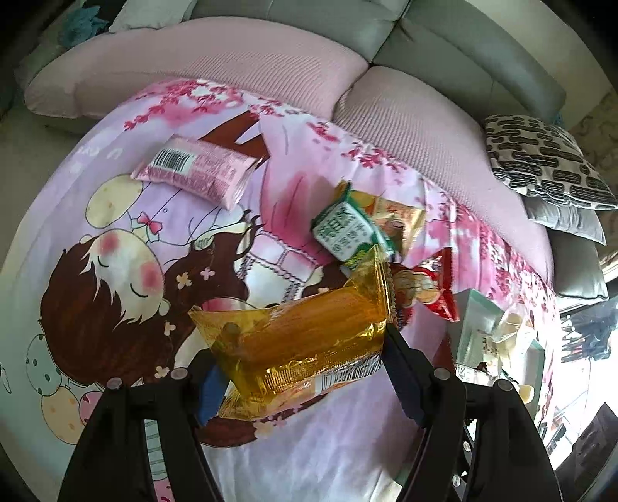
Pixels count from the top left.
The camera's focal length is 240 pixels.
Order the yellow crinkled plastic snack bag near (x=309, y=340) and the spot at pixel (x=219, y=277) by distance to the camera: which is closest? Answer in JSON.
Answer:
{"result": "yellow crinkled plastic snack bag near (x=309, y=340)"}
Depth estimate for the pink cartoon-printed sheet near (x=115, y=239), please. Report lengths in millimeters. Roughly is fine. Answer in JSON.
Answer:
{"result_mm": 155}
Given 120 mm, is the spot at pixel (x=477, y=312) nearer the camera than that? Answer in JSON.
Answer:
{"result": false}
I wonder if the spot at pixel (x=264, y=132) is further away from the camera than the spot at pixel (x=298, y=101). Answer in JSON.
Answer:
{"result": false}
the depth at the spot at pixel (x=233, y=433)? Report lengths in millimeters. Roughly is fine. Answer in JSON.
Answer:
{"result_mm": 144}
Give me the depth of the spot at pixel (x=265, y=258). Report lengths in millimeters. Roughly is fine. Answer in JSON.
Answer:
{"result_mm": 198}
